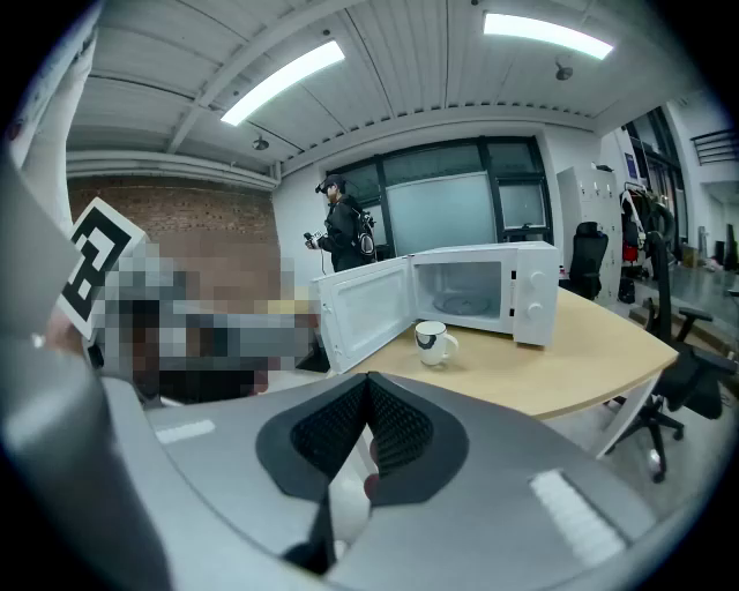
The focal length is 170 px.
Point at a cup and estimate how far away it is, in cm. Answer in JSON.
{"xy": [432, 337], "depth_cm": 37.9}
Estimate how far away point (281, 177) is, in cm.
253.3
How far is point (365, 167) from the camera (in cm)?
247.9
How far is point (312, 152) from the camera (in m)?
2.254
